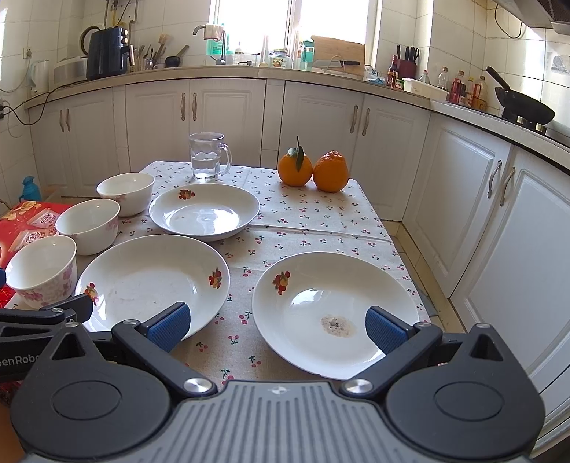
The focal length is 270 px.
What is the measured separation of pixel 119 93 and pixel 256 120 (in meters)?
0.77

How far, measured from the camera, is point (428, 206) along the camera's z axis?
1223mm

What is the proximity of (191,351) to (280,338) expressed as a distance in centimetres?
8.9

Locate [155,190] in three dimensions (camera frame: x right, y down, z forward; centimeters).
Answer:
(-27.2, -8.8, 52.5)

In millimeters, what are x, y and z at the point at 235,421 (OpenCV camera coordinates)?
(-10, 37, 43)

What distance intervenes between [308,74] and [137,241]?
1.09m

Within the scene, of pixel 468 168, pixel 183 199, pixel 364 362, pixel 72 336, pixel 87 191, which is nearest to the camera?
pixel 72 336

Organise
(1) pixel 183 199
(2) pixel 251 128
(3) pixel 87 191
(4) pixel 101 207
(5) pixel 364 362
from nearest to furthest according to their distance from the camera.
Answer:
(5) pixel 364 362 < (4) pixel 101 207 < (1) pixel 183 199 < (2) pixel 251 128 < (3) pixel 87 191

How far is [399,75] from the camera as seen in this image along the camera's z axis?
1409 millimetres

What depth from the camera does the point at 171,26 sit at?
129.9cm

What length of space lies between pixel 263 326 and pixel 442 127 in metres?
1.27

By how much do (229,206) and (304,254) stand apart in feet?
0.67

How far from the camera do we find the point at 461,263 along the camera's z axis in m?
0.92

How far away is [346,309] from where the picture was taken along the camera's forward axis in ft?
0.98

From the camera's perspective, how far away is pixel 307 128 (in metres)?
1.26

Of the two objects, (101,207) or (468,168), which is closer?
(101,207)

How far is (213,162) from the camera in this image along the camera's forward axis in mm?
582

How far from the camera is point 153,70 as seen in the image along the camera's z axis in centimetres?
104.5

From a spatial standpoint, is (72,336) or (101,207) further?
(101,207)

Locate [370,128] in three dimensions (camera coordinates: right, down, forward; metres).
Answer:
(0.421, -0.512, 1.241)

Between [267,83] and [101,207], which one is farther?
[267,83]

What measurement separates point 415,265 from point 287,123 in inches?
37.79

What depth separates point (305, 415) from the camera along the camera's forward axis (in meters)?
0.05
